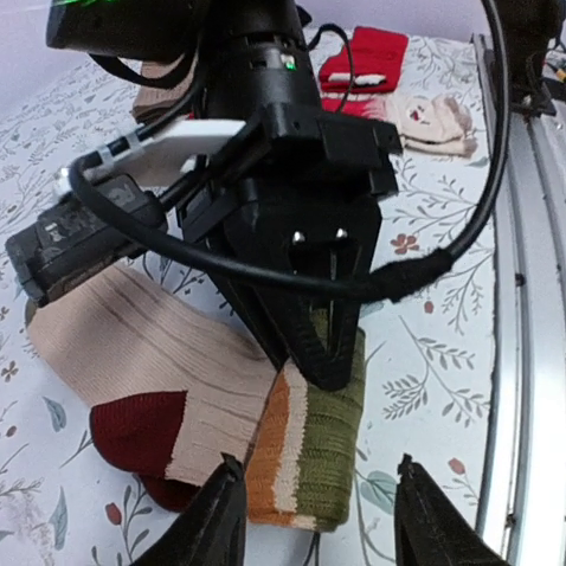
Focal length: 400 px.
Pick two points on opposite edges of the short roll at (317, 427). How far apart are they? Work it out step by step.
Real size ≈ 3.7 cm
Endpoints: (260, 419), (358, 433)
Size in pixels = √((358 - 260)² + (433 - 419)²) = 99 px
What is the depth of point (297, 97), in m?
0.16
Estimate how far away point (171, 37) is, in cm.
14.0
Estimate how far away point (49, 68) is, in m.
0.58
